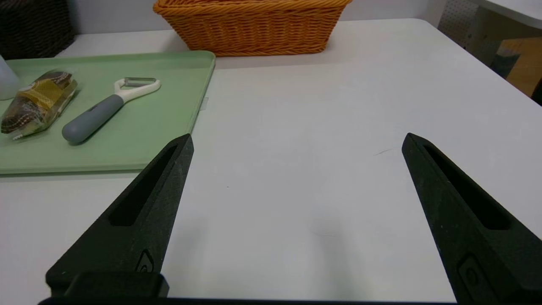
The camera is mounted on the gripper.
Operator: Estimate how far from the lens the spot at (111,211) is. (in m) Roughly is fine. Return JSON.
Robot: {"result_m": 0.08}
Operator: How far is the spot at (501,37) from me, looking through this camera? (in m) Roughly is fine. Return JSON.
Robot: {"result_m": 0.76}
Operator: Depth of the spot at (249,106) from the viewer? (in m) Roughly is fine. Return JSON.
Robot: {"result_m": 0.34}
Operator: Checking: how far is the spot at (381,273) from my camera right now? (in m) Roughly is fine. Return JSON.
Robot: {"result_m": 0.18}
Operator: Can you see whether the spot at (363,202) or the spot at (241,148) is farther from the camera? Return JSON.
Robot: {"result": "spot at (241,148)"}
